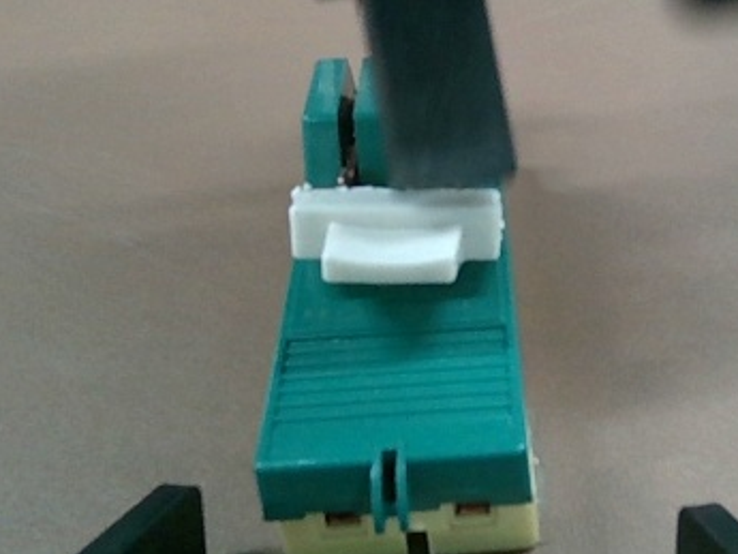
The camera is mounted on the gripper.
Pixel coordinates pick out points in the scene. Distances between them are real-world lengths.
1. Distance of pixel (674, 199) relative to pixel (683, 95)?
approx. 5.7 cm
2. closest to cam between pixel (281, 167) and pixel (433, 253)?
pixel (433, 253)
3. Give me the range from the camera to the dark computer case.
I can't see the dark computer case here.
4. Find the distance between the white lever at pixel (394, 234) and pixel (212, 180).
approx. 11.4 cm
